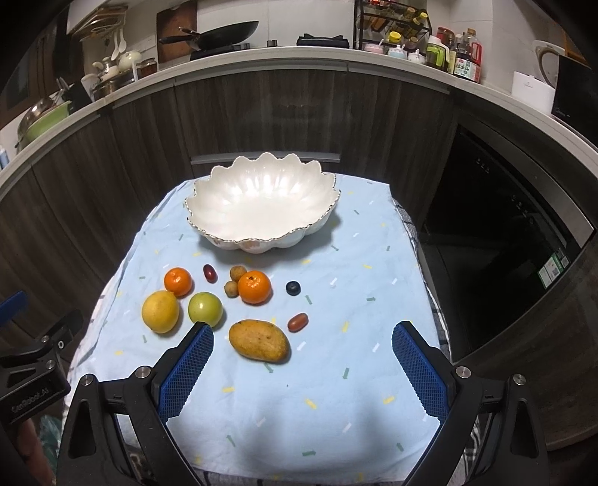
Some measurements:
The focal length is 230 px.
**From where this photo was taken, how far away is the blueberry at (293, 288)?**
roughly 12.9 in

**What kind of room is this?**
A kitchen

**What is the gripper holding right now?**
Nothing, it's open and empty

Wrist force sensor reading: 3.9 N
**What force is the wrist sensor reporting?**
The wrist sensor is reporting 3.9 N.

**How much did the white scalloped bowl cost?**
Can't tell from the photo

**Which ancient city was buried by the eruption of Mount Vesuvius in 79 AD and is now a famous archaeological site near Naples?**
Pompeii was buried by the eruption of Mount Vesuvius in 79 AD.

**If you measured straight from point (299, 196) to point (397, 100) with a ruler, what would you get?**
roughly 19.7 in

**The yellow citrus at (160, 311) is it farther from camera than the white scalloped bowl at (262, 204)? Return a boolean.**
false

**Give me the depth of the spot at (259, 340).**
roughly 9.9 in

